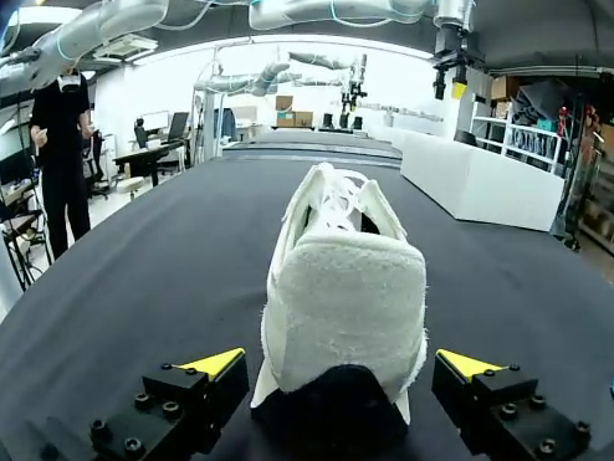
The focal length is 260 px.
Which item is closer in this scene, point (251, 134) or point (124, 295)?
point (124, 295)

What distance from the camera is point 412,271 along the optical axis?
0.074m

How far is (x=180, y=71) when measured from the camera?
13.130 ft

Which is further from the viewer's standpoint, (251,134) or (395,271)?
(251,134)

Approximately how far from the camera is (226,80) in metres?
1.599

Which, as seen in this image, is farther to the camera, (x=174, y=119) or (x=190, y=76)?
(x=190, y=76)

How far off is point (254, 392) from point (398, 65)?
514.0cm

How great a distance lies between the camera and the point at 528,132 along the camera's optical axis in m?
2.388

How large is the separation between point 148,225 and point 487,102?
5.433m

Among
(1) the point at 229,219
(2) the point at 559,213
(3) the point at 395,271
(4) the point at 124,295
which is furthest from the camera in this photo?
(2) the point at 559,213

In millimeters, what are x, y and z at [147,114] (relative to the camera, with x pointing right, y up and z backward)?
(-3353, 2449, -4286)

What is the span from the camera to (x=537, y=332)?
0.166 metres

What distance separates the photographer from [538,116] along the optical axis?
6.904 feet

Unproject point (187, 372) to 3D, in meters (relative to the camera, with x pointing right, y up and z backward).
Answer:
(-0.042, -0.046, -0.072)

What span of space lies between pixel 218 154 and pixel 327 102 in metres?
2.568

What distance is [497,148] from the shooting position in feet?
11.320

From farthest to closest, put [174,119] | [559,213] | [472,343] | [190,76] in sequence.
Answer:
[190,76], [559,213], [174,119], [472,343]

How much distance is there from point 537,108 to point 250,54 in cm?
411.4

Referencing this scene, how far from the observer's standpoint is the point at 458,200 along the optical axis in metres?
0.430

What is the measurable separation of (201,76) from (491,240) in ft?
6.697

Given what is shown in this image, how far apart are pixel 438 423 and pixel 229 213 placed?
1.268 ft

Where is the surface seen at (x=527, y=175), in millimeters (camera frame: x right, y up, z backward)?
(433, 128, -378)

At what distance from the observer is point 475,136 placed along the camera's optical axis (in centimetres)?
390.4
